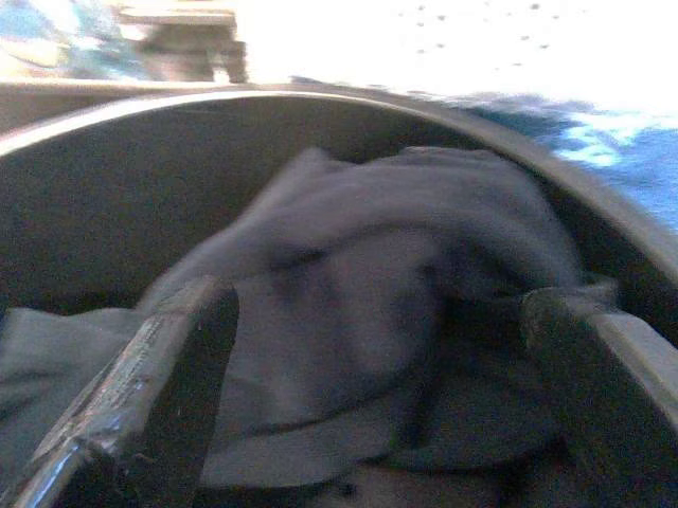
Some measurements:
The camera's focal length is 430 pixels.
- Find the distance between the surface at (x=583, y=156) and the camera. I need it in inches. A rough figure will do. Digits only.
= 7
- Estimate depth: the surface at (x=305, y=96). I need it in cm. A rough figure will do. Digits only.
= 18
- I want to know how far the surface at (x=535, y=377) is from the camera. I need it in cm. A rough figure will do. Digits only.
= 11
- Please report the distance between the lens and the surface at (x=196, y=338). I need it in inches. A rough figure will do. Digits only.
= 3
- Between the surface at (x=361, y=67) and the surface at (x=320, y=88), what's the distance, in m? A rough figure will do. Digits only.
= 0.02
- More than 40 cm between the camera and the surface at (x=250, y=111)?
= No
